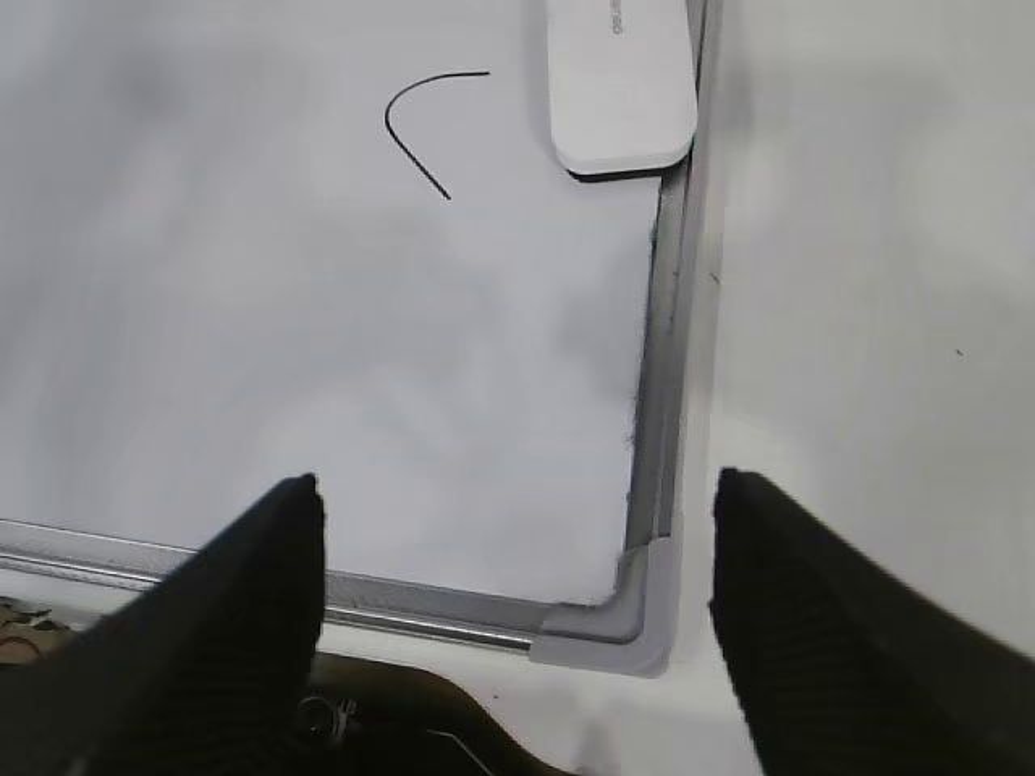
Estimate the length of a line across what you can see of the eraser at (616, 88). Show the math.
Physical span ≈ 6.2 cm
Endpoints: (549, 88), (694, 88)
Span in the image = 694 - 549 = 145 px
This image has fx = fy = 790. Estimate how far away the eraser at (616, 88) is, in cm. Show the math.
Distance from the camera = focal length × physical span / span in the image = 790 × 6.2 / 145 = 33.8 cm
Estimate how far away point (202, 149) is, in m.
0.386
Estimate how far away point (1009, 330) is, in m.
0.320
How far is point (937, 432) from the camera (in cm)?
30.9
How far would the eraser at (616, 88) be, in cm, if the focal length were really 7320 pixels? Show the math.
Distance from the camera = focal length × physical span / span in the image = 7320 × 6.2 / 145 = 313.0 cm
